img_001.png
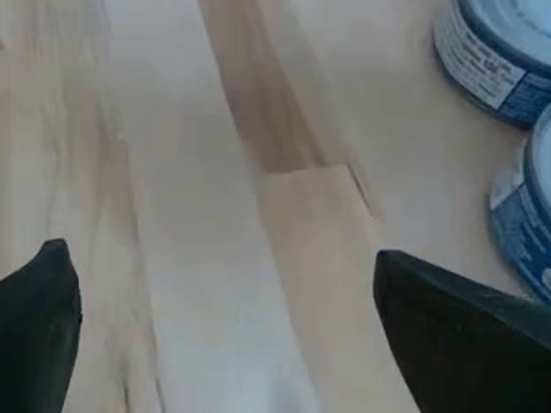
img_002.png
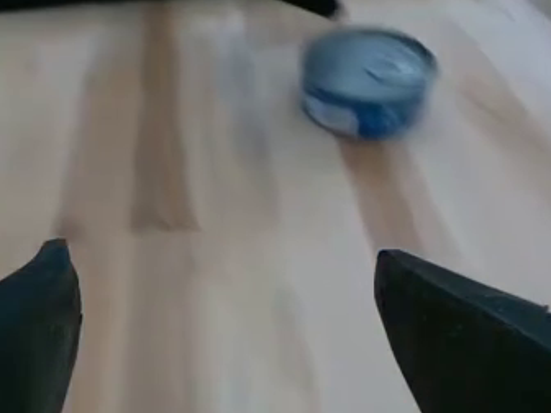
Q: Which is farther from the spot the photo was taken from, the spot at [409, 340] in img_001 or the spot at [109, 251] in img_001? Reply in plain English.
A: The spot at [109, 251] in img_001 is further away.
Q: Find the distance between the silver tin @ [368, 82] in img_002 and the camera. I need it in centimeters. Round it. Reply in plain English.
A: Maybe 35 centimetres.
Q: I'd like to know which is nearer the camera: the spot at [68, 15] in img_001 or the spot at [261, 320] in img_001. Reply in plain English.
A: The spot at [261, 320] in img_001, by the look of it.
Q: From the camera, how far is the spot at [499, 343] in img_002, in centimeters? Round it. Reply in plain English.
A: Looks like 8 centimetres.
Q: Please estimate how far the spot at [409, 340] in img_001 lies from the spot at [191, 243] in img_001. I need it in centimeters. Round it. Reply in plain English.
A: Roughly 10 centimetres.
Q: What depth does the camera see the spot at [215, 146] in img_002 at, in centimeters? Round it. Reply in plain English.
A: Roughly 35 centimetres.
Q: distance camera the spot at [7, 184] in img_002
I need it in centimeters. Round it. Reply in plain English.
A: Somewhere near 32 centimetres.
